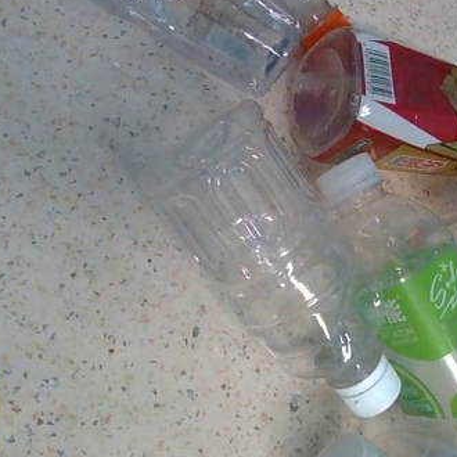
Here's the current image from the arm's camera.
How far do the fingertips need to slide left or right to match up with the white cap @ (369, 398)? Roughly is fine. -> 5 cm to the right
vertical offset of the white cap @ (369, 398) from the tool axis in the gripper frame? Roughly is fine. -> 13 cm down
